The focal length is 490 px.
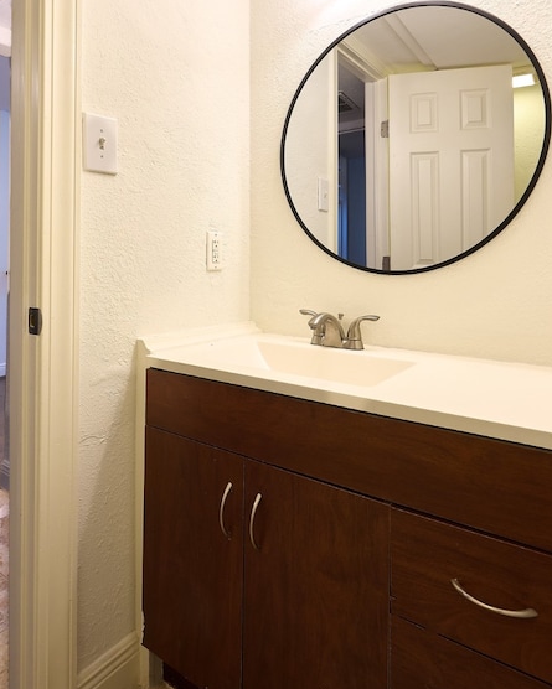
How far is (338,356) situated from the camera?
4.24 feet

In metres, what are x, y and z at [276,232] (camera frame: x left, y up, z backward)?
(0.00, 0.36, -1.57)

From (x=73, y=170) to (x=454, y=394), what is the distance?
90 cm

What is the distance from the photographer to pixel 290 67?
4.95ft

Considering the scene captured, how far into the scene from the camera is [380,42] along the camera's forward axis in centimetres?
134

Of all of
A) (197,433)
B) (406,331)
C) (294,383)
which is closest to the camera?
(294,383)

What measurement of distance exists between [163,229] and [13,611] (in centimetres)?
99

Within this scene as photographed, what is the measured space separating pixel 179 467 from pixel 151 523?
7.5 inches

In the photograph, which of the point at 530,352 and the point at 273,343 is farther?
the point at 273,343

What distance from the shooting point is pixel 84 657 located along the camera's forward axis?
1.16 meters

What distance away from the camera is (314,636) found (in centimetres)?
93

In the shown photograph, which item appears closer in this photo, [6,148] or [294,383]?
[294,383]

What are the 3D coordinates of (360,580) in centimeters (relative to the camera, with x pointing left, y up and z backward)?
(-15, -41, -87)

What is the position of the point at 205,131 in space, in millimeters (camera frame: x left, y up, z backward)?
(208, 620, -1429)

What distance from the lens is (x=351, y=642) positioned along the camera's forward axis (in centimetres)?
88

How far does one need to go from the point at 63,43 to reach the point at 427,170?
2.97 feet

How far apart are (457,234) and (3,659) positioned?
66.9 inches

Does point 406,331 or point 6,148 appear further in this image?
point 6,148

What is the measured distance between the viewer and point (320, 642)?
3.03ft

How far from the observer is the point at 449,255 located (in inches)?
49.8

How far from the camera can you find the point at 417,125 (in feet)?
4.31

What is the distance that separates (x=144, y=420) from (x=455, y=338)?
2.68 ft

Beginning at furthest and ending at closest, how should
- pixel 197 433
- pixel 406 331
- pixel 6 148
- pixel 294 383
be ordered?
pixel 6 148, pixel 406 331, pixel 197 433, pixel 294 383
